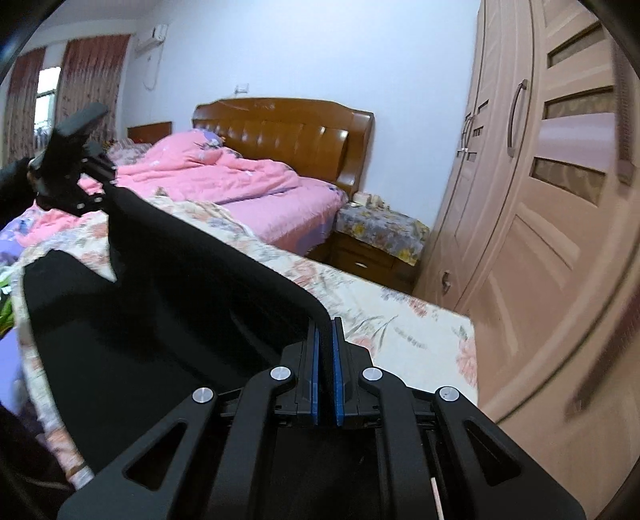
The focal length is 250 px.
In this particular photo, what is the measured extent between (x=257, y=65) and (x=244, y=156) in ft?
2.99

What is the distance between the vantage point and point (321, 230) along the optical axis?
1.38 m

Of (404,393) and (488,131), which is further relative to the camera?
(488,131)

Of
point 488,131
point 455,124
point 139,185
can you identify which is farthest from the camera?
point 455,124

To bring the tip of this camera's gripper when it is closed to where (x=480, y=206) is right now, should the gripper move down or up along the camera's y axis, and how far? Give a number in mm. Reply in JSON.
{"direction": "up", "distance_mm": 213}

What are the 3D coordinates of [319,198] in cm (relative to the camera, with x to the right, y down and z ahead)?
(-1.8, -37.5, 138.0)

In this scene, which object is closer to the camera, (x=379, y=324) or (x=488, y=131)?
(x=379, y=324)

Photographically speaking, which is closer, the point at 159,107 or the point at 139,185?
the point at 139,185

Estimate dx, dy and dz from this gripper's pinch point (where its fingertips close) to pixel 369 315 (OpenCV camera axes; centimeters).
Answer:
(8.1, 5.4, 28.9)

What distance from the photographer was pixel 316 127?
63.68 inches

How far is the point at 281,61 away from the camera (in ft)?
5.07

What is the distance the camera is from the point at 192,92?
6.378 ft

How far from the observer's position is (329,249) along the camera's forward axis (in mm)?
1645

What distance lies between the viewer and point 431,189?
1.60 meters

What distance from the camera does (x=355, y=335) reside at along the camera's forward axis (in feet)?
1.24

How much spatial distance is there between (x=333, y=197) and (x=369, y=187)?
17.98 inches

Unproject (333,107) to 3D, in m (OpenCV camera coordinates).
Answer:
(0.083, -1.141, 1.541)

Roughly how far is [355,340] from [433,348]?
0.451ft

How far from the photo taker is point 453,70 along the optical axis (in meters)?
1.14

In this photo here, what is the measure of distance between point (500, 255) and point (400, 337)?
28.0cm

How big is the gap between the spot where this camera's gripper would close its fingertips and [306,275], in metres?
0.36

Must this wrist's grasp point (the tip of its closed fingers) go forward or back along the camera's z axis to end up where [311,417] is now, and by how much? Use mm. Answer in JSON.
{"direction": "back", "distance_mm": 67}

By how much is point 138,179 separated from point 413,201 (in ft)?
6.01

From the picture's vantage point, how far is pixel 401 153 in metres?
1.58

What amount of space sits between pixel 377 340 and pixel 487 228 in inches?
17.12

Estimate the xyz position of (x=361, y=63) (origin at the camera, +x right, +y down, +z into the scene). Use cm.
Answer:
(29.1, -148.2, 136.3)

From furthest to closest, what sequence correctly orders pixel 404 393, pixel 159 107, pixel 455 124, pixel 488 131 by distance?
pixel 159 107 → pixel 455 124 → pixel 488 131 → pixel 404 393
